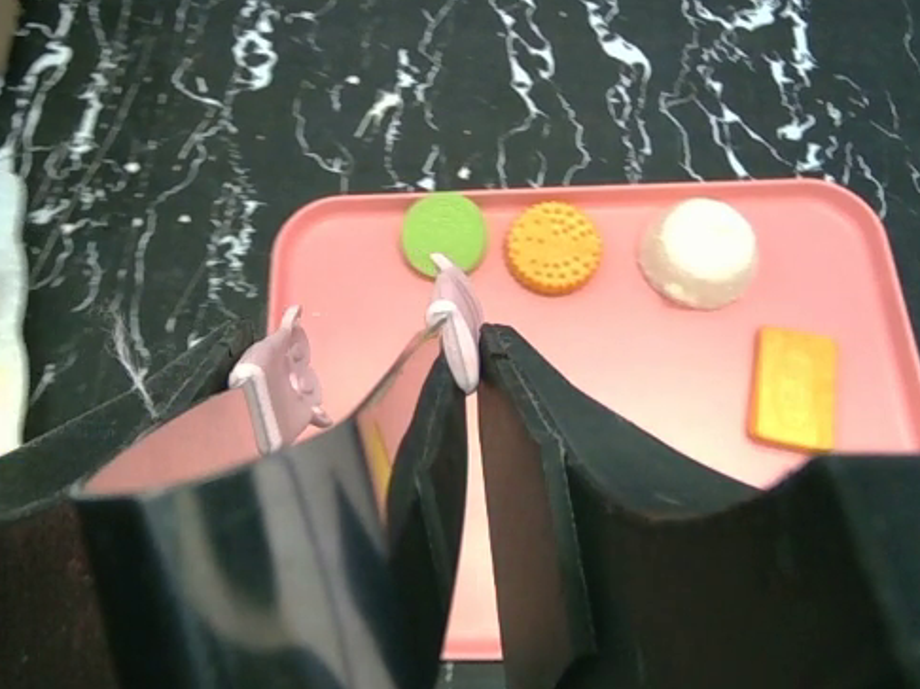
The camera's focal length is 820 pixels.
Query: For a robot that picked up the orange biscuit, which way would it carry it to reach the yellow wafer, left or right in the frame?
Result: right
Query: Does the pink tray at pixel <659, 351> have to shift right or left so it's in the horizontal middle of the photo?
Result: left
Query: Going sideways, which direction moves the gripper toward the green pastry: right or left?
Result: right
